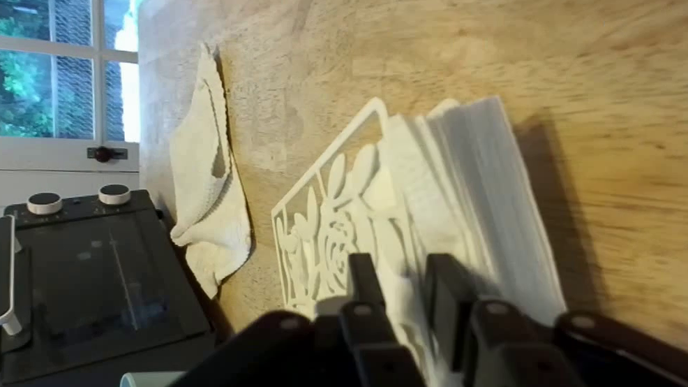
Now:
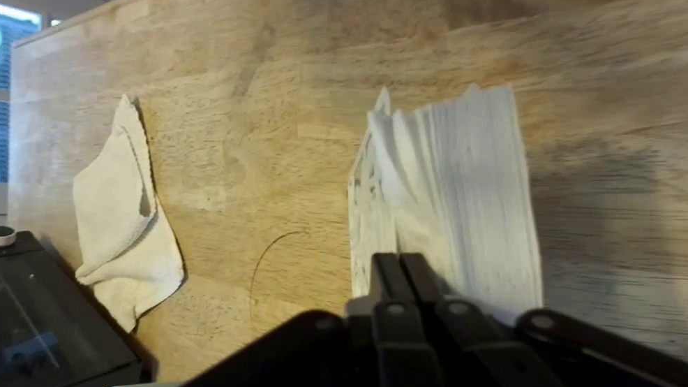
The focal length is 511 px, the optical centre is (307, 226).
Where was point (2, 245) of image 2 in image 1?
[116, 203]
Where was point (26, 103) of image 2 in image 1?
[147, 63]
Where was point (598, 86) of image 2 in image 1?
out of view
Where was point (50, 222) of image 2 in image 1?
[163, 182]
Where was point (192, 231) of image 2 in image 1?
[259, 195]
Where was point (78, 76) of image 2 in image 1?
[178, 30]
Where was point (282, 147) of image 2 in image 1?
[338, 92]
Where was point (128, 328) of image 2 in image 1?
[210, 294]
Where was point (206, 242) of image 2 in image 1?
[271, 207]
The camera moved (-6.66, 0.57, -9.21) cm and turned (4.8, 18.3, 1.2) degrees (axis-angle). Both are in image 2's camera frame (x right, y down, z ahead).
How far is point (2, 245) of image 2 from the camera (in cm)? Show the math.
Match in image 1: (116, 203)
Lens distortion: small
With the camera's turn undone = (116, 203) rotated by (-4.8, -18.3, -1.2) degrees = (-104, 253)
Parallax in x = -104 - 2 = -106 px
Pixels from centre = -104 - 307 = -411 px
Depth = (focal length × move right - pixels from centre × move ahead) / parallax = (511 × (-6.66) - (-411) × (-9.21)) / (-106) = (-3403.26 - 3785.31) / (-106) = -7188.57 / (-106) = 67.8 cm
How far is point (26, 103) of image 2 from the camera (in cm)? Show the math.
Match in image 1: (147, 63)
Lens distortion: small
With the camera's turn undone = (147, 63) rotated by (-4.8, -18.3, -1.2) degrees = (-56, 91)
Parallax in x = -56 - 26 = -82 px
Pixels from centre = -56 - 307 = -363 px
Depth = (focal length × move right - pixels from centre × move ahead) / parallax = (511 × (-6.66) - (-363) × (-9.21)) / (-82) = (-3403.26 - 3343.23) / (-82) = -6746.49 / (-82) = 82.3 cm
